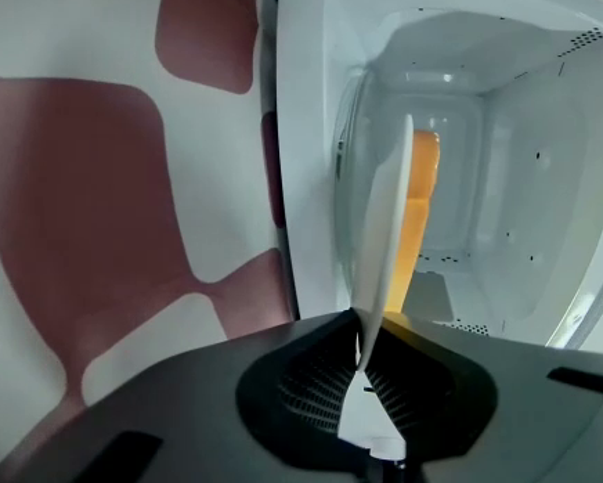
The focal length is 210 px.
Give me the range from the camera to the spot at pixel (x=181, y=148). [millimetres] 75
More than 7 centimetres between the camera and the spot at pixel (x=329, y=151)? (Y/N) Y.
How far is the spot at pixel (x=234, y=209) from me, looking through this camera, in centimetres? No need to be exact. 11
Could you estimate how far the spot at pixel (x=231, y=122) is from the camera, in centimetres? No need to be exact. 9
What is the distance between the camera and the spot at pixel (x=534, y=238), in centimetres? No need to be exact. 14
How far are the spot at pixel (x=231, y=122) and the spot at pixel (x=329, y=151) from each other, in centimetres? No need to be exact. 5
